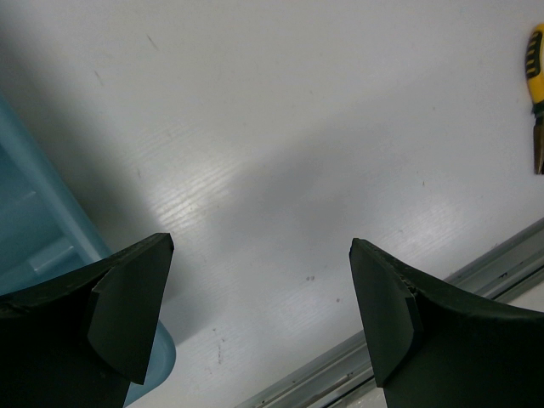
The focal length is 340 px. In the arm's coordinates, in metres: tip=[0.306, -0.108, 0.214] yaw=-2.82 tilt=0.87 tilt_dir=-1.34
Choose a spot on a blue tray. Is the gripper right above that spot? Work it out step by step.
Blue tray: at (49, 238)
Going straight down, the gripper lands at: (247, 219)
Offset right in the picture ~ -0.175 m
Offset up in the picture ~ -0.016 m
Picture right, in the arm's axes = (cos(yaw), sin(yaw)) = (cos(-2.82), sin(-2.82)) = (-0.949, -0.316)
Picture up, in the arm's axes = (-sin(yaw), cos(yaw)) = (0.316, -0.949)
Move = offset right * picture right + offset up * picture up = -0.175 * (-0.949, -0.316) + (-0.016) * (0.316, -0.949) = (0.161, 0.070) m
New position = tip + move = (0.306, -0.108) + (0.161, 0.070) = (0.467, -0.038) m
Distance to move = sqrt(0.161**2 + 0.070**2) = 0.176 m
Lined up (within 0.02 m)? 0.176 >= 0.02, so no
